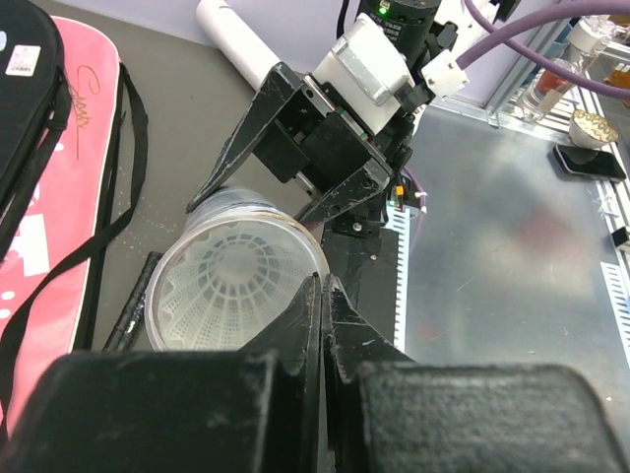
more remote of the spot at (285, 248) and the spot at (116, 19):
the spot at (116, 19)
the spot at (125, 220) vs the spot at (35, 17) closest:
the spot at (125, 220)
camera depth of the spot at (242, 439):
3.1 cm
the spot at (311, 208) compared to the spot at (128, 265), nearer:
the spot at (311, 208)
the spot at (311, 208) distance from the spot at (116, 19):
67.2 cm
